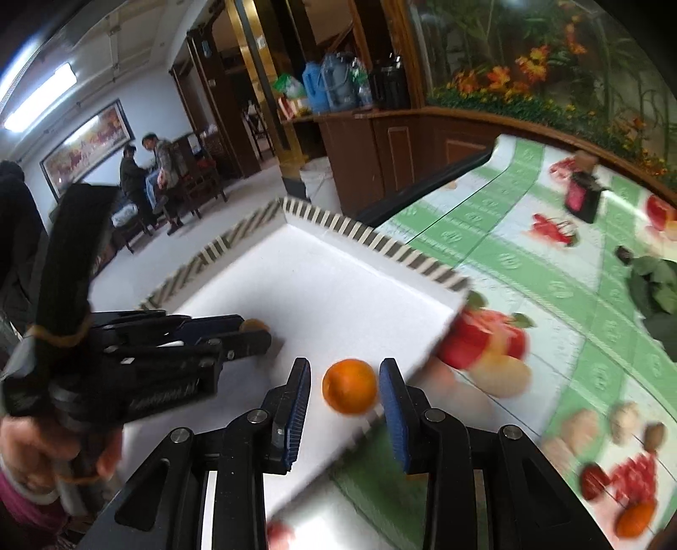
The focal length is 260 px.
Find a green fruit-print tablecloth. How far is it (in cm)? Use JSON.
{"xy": [562, 296], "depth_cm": 17.1}
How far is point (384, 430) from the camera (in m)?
0.15
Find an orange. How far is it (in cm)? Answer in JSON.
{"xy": [350, 386], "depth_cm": 14.1}
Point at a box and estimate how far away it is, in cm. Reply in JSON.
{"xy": [368, 241], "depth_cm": 21.8}
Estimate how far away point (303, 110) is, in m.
1.36
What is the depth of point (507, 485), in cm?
4.4
